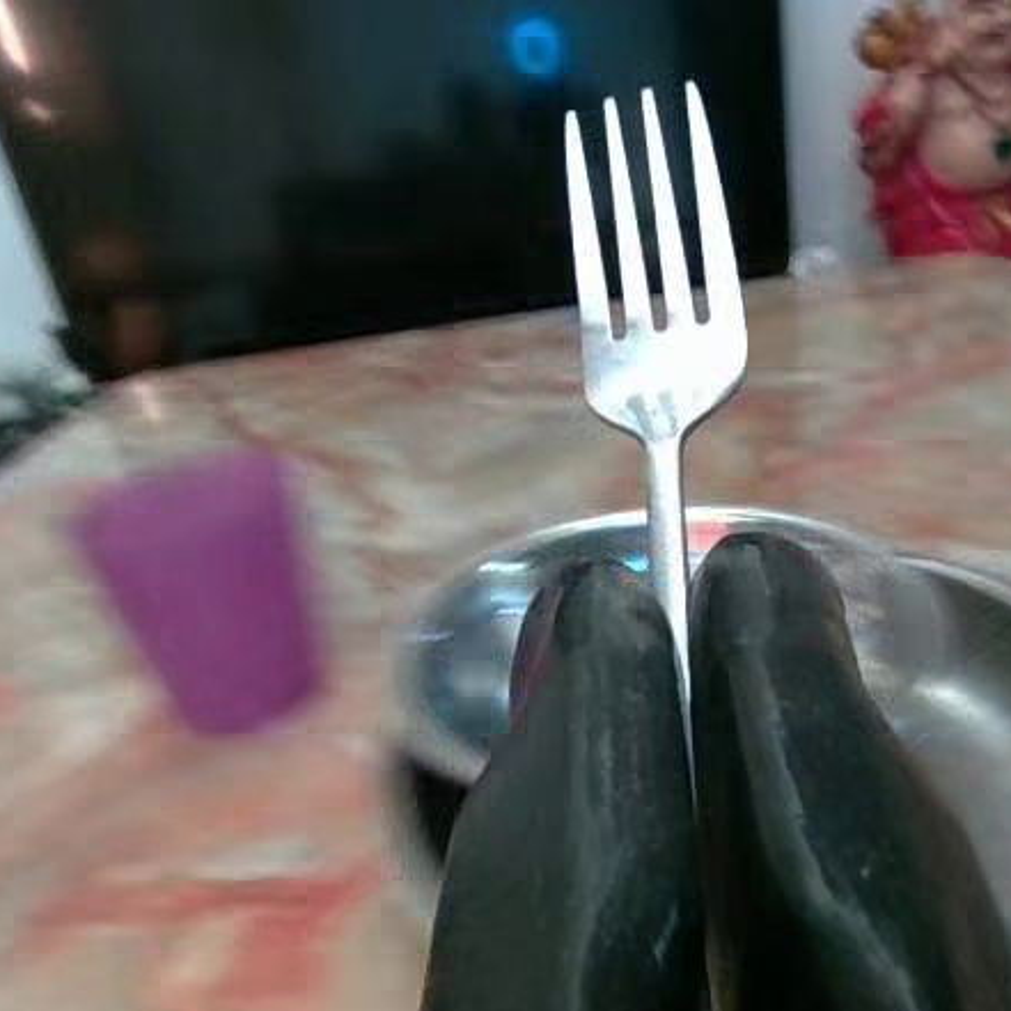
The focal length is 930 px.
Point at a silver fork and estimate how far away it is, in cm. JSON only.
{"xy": [654, 379], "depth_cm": 13.2}
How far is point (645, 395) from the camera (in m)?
0.131
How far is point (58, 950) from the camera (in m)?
0.248
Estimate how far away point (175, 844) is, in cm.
28.0
